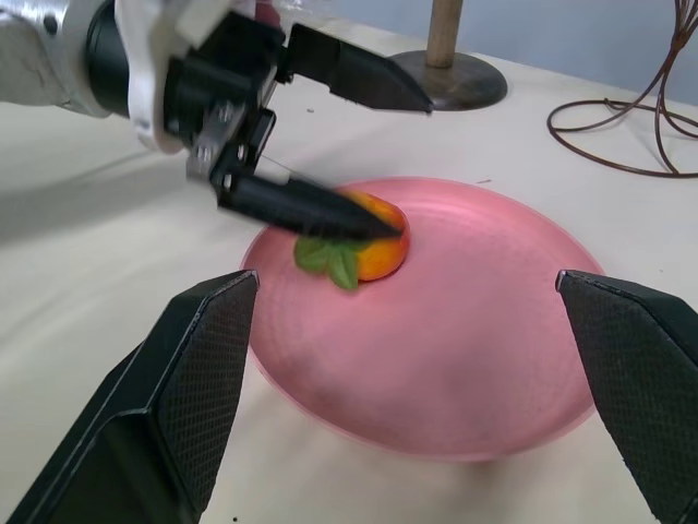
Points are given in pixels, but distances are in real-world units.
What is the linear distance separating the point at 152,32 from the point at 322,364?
157 mm

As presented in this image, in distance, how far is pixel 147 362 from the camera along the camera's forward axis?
6.5cm

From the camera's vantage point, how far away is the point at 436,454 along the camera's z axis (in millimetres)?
173

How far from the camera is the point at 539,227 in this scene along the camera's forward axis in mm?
282

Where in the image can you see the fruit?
(372,246)

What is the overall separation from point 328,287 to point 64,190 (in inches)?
9.89

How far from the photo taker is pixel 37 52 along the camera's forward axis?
0.168 meters

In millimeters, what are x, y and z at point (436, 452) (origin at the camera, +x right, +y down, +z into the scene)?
(38, 78, 175)

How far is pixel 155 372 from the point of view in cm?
6.3

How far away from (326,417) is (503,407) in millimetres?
81

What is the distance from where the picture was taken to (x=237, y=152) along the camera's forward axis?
0.581 ft

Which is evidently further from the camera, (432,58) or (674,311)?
(432,58)

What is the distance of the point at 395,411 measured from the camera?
0.646ft

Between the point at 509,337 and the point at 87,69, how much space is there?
0.233 metres

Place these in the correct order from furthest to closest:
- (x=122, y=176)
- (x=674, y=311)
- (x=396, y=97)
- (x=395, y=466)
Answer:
(x=122, y=176), (x=396, y=97), (x=395, y=466), (x=674, y=311)

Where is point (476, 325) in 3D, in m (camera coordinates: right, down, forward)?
(0.073, 0.036, 0.239)

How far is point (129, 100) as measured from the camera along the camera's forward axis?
0.163m

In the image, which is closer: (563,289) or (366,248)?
(563,289)
